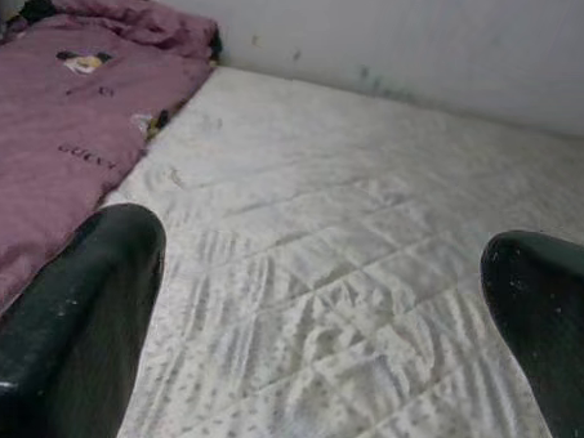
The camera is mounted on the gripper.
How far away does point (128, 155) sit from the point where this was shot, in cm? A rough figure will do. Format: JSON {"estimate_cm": 86}
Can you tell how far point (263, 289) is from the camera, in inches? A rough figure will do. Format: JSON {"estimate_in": 26}
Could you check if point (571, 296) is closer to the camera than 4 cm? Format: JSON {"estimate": false}
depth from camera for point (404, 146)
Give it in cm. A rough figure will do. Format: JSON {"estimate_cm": 116}
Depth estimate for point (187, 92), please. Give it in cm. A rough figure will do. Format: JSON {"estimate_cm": 114}
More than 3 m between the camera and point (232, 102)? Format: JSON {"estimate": false}
